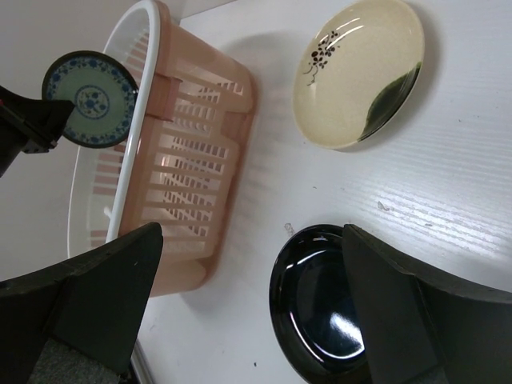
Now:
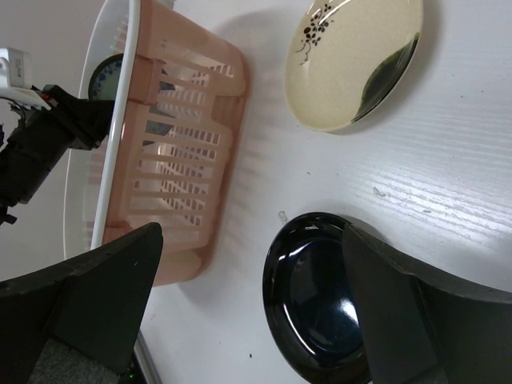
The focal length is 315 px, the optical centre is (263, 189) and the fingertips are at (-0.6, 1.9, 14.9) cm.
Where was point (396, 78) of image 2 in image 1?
[399, 102]
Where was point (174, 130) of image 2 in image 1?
[178, 142]
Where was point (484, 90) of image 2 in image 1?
[480, 116]
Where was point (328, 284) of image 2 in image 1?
[334, 293]
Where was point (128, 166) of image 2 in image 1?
[142, 179]
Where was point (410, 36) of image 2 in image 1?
[413, 65]
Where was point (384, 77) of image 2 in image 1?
[388, 100]
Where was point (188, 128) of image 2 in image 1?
[194, 141]
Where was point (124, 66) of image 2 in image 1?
[143, 84]
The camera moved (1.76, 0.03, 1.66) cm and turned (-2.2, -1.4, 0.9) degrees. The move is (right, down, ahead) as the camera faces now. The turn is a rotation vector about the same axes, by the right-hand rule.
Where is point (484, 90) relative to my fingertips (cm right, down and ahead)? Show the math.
Match in image 1: (480, 116)
Lens distortion: small
With the camera's turn undone = (480, 116) rotated by (2.2, 1.4, -0.9) degrees = (493, 98)
Shift in x = 493 - 484 = 9 px, too small to triangulate
Depth: about 20.6 cm
Right of the camera: about 14.7 cm
Down from the camera: about -6.6 cm
From the fingertips = (right, down, depth) - fingertips = (14.7, -6.6, 20.6) - (-0.6, 1.9, 14.9) = (15.3, -8.5, 5.7) cm
Between the fingers? no
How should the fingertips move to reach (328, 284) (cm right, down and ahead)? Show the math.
Match in image 1: (334, 293)
Lens distortion: small
With the camera's turn undone = (334, 293) rotated by (2.2, 1.4, -0.9) degrees = (343, 279)
Shift in x = 343 - 328 = 15 px
Pixels from centre = 343 - 263 = 80 px
Depth = (focal length * move right - pixels from centre * move ahead) / shift = (315 * 1.76 - 80 * 1.66) / 15 = (554.4 - 132.8) / 15 = 421.6 / 15 = 28.1 cm
Right of the camera = (x - centre x) * depth / focal length = (328 - 263) * 28.1 / 315 = 5.8 cm
Down from the camera = (y - centre y) * depth / focal length = (284 - 189) * 28.1 / 315 = 8.5 cm
From the fingertips = (right, down, depth) - fingertips = (5.8, 8.5, 28.1) - (-0.6, 1.9, 14.9) = (6.4, 6.6, 13.2) cm
Between the fingers? no
